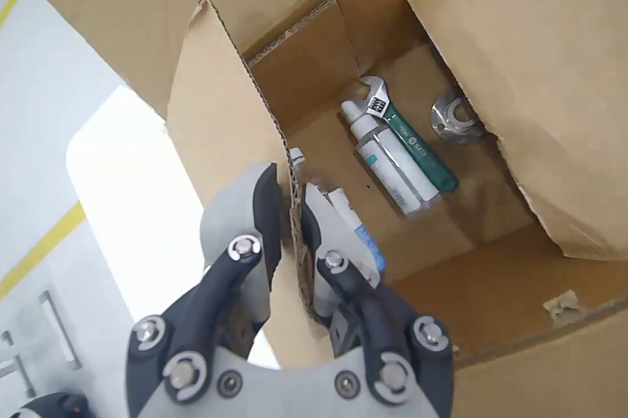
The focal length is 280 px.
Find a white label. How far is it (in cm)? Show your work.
Location: (372, 154)
Edge pixels: (365, 144), (415, 210)
Span in pixels = √((415 − 365)² + (210 − 144)²) = 83 px
Physical span ≈ 8.6 cm
Distance = focal length × physical span / span in pixels = 280 × 8.6 / 83 = 29.0 cm
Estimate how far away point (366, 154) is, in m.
0.30
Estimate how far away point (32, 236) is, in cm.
151.9
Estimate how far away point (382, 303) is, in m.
0.08
